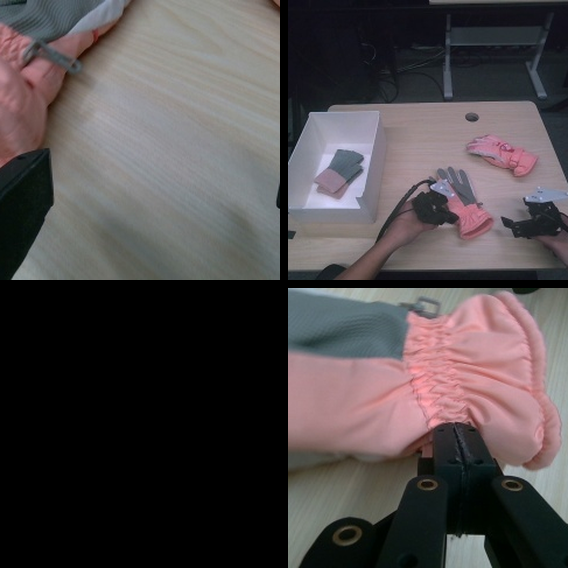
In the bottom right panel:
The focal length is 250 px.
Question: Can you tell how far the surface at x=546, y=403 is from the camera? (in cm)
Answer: Roughly 12.4 centimetres.

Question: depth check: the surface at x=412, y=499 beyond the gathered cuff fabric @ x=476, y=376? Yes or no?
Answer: No.

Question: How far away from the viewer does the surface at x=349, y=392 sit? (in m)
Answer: Roughly 0.107 metres.

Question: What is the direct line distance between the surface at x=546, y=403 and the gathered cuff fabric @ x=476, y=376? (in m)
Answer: Roughly 0.037 metres.

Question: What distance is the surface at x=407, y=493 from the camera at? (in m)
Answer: Roughly 0.068 metres.

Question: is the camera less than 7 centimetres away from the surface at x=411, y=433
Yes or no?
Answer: No.

